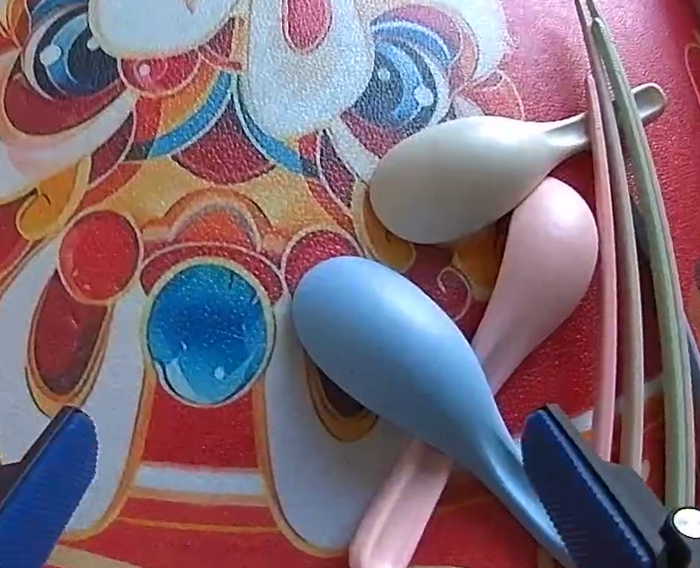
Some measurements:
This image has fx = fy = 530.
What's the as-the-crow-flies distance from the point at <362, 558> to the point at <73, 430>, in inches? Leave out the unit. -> 3.0
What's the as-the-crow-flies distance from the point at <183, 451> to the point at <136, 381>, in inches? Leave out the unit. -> 0.9
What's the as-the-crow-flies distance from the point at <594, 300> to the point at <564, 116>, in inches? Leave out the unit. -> 3.0
